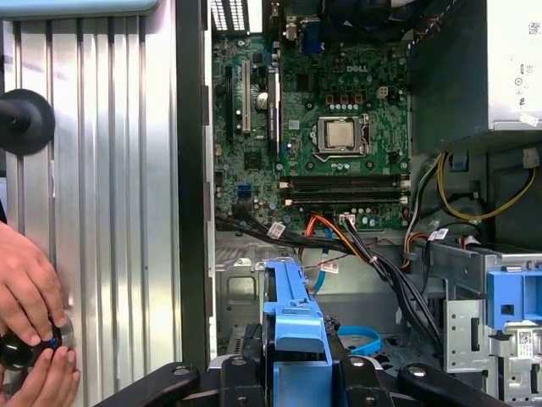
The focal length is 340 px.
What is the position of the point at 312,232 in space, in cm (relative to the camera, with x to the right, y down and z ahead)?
(4.7, 2.8, 37.9)

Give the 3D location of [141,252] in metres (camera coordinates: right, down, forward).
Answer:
(-0.168, 0.057, 0.436)

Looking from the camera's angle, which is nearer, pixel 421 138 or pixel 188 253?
pixel 188 253

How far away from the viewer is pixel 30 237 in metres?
0.43

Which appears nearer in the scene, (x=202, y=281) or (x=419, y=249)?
(x=202, y=281)

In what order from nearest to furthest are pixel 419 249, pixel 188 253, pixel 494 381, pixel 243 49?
pixel 188 253
pixel 494 381
pixel 419 249
pixel 243 49

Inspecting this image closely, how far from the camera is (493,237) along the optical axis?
1.362ft

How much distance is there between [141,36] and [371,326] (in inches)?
19.03

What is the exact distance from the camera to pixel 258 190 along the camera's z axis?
1.364ft

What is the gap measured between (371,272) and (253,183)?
19.3 centimetres

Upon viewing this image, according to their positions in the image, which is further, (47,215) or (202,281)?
(47,215)

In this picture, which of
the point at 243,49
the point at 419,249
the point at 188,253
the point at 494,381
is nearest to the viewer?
the point at 188,253

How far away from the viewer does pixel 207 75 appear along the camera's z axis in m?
0.27

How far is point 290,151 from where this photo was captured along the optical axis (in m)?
0.42

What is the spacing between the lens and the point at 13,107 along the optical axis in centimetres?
39.8

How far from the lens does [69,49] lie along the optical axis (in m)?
0.43

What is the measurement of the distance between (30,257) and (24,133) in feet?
0.51

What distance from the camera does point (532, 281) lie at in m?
0.27

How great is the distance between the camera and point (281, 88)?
350mm

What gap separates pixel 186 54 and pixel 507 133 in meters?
0.28

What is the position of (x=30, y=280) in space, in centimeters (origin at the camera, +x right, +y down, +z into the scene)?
(-28.2, 8.5, 39.1)

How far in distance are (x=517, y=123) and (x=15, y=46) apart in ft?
1.89

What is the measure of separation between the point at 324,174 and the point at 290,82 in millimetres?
122
